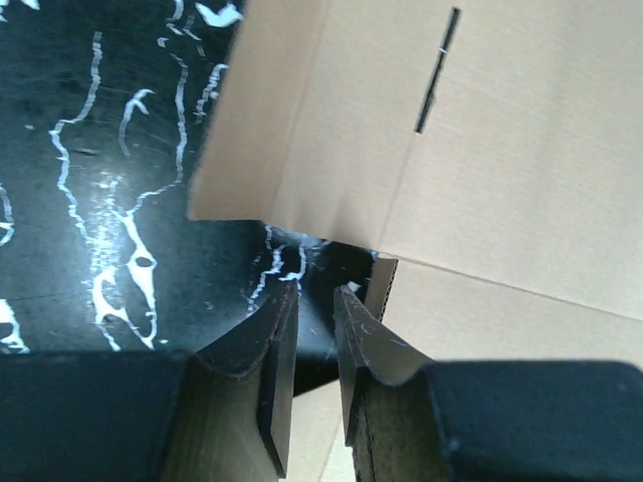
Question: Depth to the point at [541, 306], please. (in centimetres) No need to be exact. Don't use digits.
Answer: twenty-three centimetres

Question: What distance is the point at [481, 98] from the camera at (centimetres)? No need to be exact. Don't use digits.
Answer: nineteen centimetres

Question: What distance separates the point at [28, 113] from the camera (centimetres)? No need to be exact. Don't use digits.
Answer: fifteen centimetres

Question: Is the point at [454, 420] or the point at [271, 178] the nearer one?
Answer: the point at [454, 420]

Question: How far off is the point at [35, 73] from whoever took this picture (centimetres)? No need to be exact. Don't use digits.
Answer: fifteen centimetres

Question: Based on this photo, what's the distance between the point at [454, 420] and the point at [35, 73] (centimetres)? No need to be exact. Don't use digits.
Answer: eighteen centimetres

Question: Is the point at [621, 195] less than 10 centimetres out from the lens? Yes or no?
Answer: no

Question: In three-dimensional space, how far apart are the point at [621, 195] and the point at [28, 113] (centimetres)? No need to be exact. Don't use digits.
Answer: thirty centimetres

